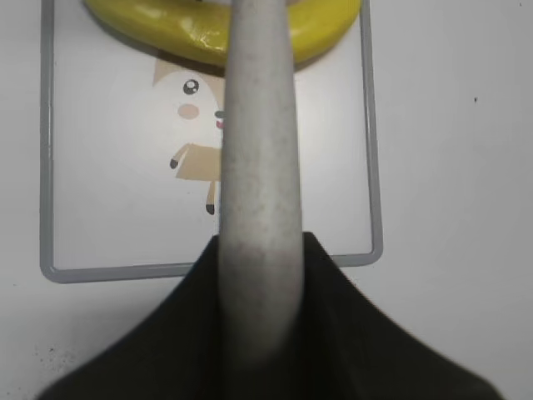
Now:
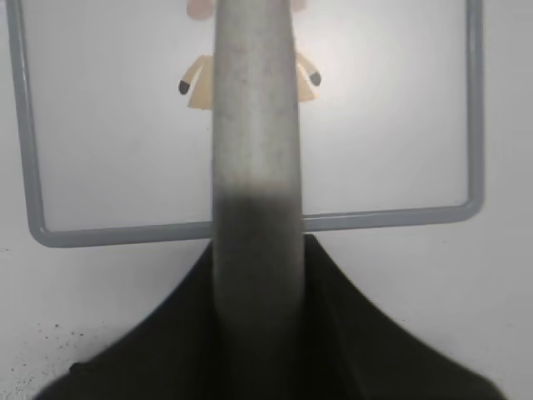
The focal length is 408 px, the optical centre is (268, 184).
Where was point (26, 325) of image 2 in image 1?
[24, 350]
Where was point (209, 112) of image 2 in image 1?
[191, 181]
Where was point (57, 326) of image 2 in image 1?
[51, 349]
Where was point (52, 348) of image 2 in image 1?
[46, 370]
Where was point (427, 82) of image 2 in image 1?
[342, 168]
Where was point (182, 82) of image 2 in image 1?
[173, 160]
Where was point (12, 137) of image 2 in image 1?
[31, 195]
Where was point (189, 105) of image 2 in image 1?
[176, 176]
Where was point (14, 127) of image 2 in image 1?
[34, 186]
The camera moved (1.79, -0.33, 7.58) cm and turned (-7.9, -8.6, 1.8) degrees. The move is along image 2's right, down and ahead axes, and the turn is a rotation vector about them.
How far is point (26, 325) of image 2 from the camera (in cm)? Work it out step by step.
Same point in image 1: (24, 350)
Lens distortion: small
Without the rotation = (24, 350) rotated by (7.9, 8.6, -1.8) degrees = (113, 284)
Disparity in x = 113 - 26 = 87 px
Pixels from centre = 113 - 268 = -155 px
Depth = (focal length * move right - pixels from centre * move ahead) / disparity = (408 * 1.79 - (-155) * 7.58) / 87 = (730.32 - (-1174.9)) / 87 = 1905.22 / 87 = 21.9 cm
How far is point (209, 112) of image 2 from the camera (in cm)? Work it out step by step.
Same point in image 1: (191, 181)
Lens distortion: small
Without the rotation = (191, 181) rotated by (7.9, 8.6, -1.8) degrees = (252, 126)
Disparity in x = 252 - 209 = 43 px
Pixels from centre = 252 - 268 = -16 px
Depth = (focal length * move right - pixels from centre * move ahead) / disparity = (408 * 1.79 - (-16) * 7.58) / 43 = (730.32 - (-121.28)) / 43 = 851.6 / 43 = 19.8 cm
